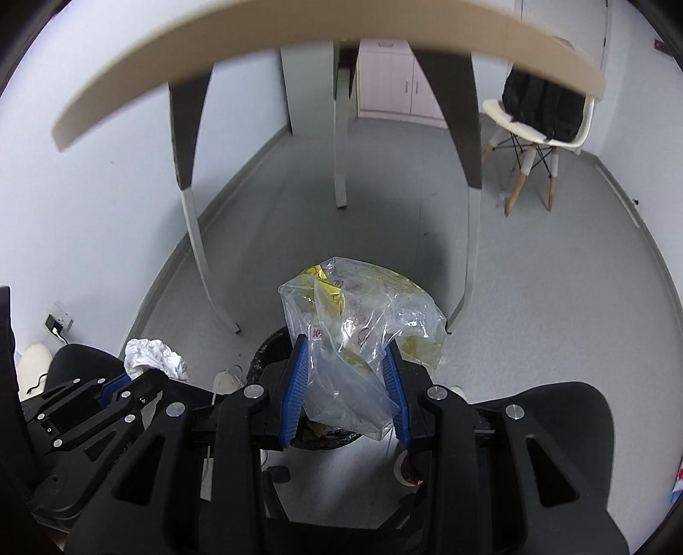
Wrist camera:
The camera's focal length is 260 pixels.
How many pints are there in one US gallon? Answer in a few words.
Eight pints
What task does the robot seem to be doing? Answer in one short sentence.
It seems to be putting clear plastic packaging into a bin.
Which sits closer to the camera, the white chair near (524, 129) or the bin near (267, 352), in this frame?
bin
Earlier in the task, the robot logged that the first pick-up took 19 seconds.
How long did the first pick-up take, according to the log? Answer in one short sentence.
The first pick-up took 19 seconds.
What's the distance between the bin near (267, 352) and pixel (495, 369)? Report lengths in mm. Leave out the unit.
633
Find the distance between the black backpack near (542, 107) and the camera. Report lengths in mm. Leave out the unit.
649
Tell me the distance from the viewpoint to pixel (458, 204). Report lengths in mm. Leave out the unit.
1088
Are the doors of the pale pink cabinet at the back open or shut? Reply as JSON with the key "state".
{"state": "shut"}
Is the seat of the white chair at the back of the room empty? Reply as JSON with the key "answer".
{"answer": "no"}
